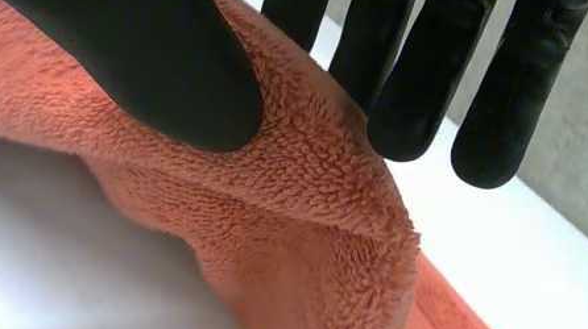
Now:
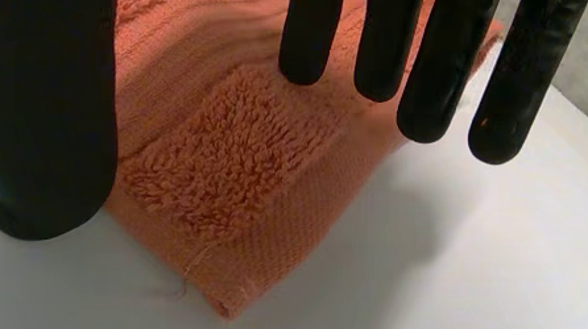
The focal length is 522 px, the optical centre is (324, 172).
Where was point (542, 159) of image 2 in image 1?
out of view
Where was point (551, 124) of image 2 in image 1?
out of view
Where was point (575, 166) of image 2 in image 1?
out of view
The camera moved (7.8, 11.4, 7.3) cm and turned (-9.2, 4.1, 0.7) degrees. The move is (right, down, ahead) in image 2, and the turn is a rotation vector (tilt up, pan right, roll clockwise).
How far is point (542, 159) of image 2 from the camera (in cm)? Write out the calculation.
Match in image 1: out of view, so can't triangulate
Depth ≈ 38.6 cm
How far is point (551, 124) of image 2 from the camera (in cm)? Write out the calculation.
Match in image 1: out of view, so can't triangulate
Depth ≈ 43.8 cm
